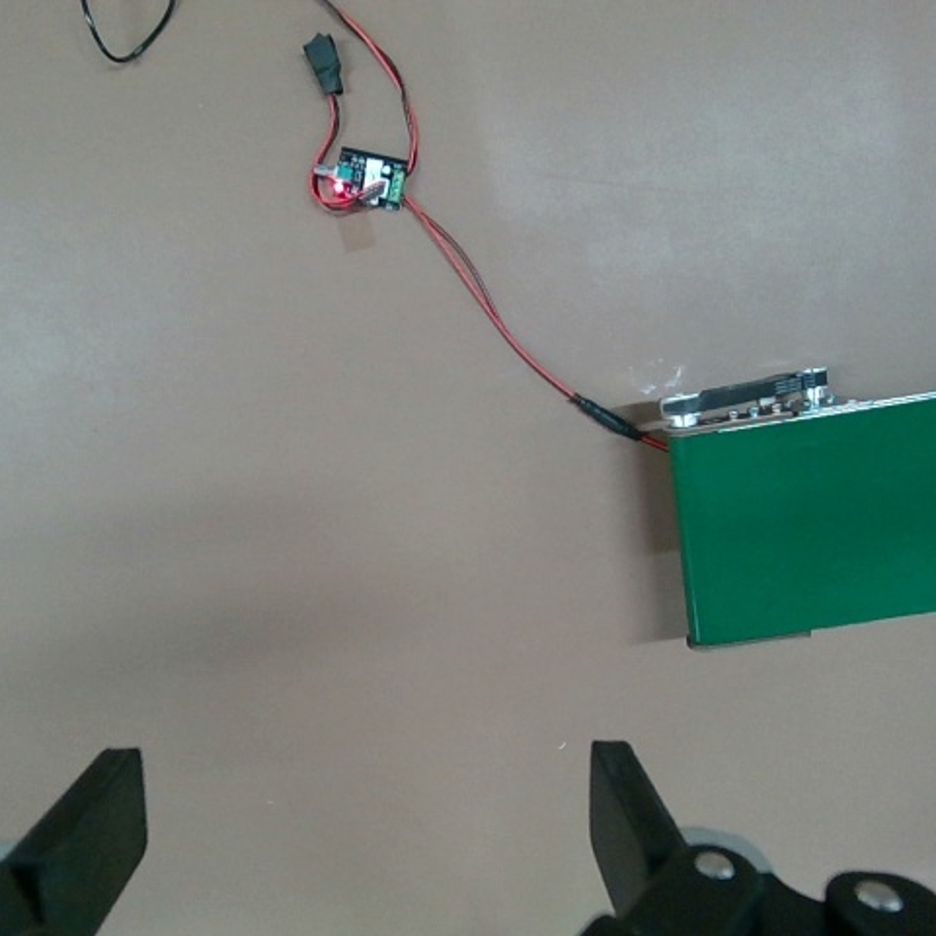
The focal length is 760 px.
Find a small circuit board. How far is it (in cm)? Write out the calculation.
Position in the image: (363, 170)
Endpoints: (335, 171), (402, 186)
Apparent size = √((402 − 335)² + (186 − 171)²) = 69 px
Physical size ≈ 4.8 cm
Distance from the camera = focal length × physical size / apparent size = 760 × 4.8 / 69 = 52.9 cm
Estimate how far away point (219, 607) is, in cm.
60.4
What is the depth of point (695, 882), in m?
0.101
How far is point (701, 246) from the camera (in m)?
0.542
